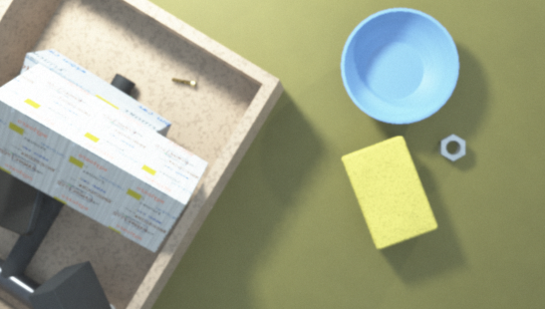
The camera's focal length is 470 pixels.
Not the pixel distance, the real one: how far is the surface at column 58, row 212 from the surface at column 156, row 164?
approximately 180 millimeters
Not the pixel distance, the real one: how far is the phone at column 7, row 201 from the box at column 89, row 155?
approximately 154 millimeters
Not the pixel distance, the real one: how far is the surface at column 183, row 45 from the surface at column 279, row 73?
approximately 119 millimeters
